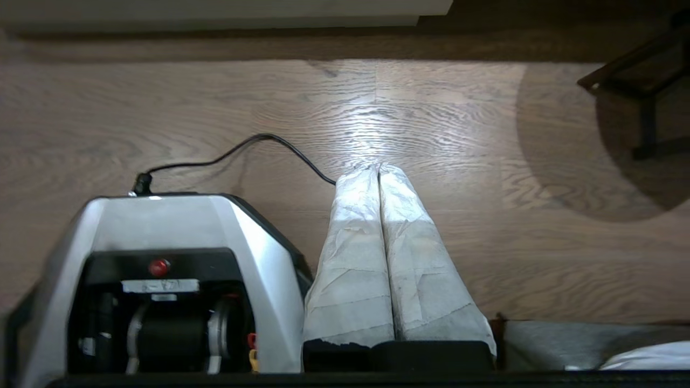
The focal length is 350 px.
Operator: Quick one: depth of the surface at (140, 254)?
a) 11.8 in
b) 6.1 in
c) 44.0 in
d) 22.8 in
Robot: d
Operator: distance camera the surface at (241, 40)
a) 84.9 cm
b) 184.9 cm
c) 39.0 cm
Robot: a
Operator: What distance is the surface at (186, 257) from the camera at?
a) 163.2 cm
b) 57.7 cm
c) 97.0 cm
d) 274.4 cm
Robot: b
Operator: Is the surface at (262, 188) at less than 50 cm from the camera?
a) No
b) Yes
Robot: a
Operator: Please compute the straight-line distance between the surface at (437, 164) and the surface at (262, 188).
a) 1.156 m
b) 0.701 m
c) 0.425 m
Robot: c
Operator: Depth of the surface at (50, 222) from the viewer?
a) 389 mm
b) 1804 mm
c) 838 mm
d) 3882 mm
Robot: c
